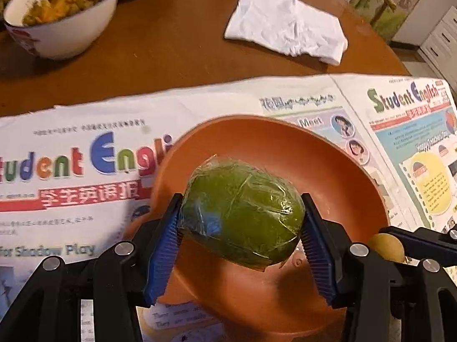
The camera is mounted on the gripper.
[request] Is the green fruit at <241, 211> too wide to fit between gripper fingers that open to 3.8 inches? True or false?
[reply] False
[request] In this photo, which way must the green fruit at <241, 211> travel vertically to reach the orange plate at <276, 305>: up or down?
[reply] Down
